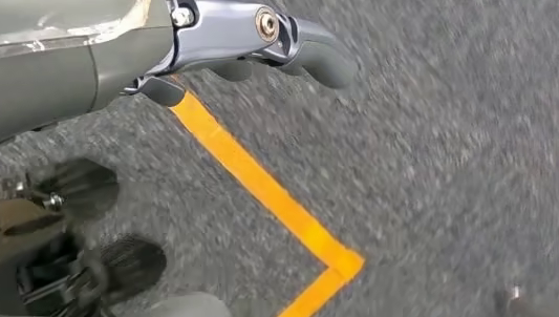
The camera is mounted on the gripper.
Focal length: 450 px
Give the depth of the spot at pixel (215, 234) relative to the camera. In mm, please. Approximately 671 mm.
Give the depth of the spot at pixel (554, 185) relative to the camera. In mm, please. Approximately 845 mm.
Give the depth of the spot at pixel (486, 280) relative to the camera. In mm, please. Approximately 837 mm.
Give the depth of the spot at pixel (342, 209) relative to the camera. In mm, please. Approximately 727 mm.
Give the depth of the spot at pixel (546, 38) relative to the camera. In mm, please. Approximately 786 mm.
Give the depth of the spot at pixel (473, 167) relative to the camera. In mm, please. Approximately 788 mm.
